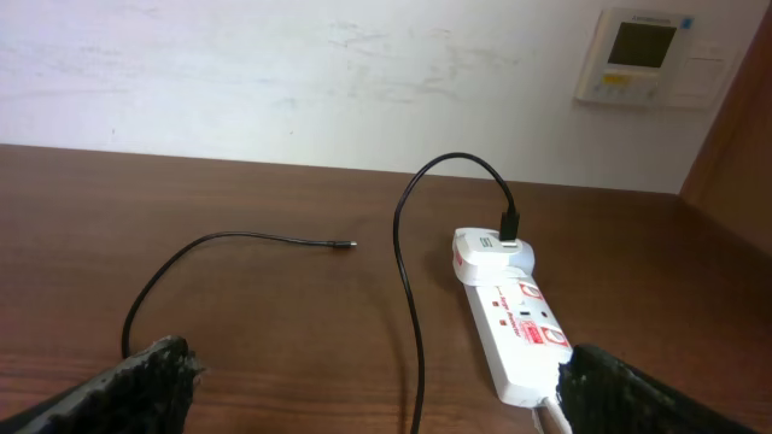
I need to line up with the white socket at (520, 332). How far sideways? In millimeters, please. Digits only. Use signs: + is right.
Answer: +109
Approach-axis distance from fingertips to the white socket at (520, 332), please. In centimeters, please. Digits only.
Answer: 17.3
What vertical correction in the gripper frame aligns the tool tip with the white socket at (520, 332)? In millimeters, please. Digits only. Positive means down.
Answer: +142
